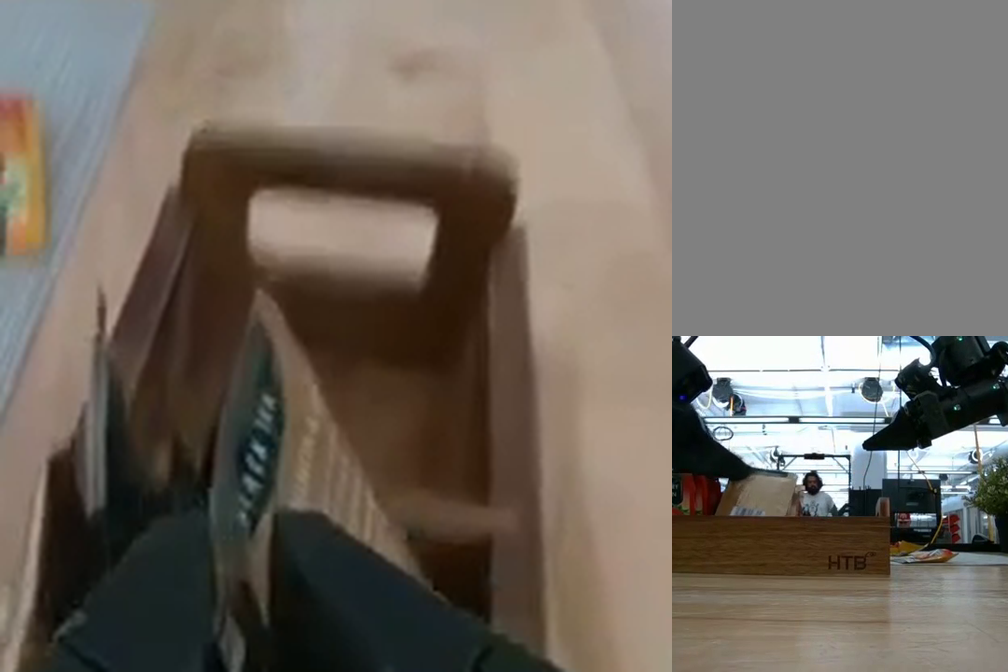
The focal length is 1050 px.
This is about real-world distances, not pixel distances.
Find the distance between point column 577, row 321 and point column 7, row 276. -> Roughly 15.4 centimetres
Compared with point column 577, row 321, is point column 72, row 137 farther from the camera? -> Yep
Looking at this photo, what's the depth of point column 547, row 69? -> Roughly 40.2 centimetres
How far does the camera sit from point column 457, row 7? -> Roughly 43.6 centimetres
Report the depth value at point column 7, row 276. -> Roughly 28.2 centimetres
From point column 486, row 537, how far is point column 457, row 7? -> Roughly 31.0 centimetres
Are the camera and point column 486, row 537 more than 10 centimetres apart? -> Yep
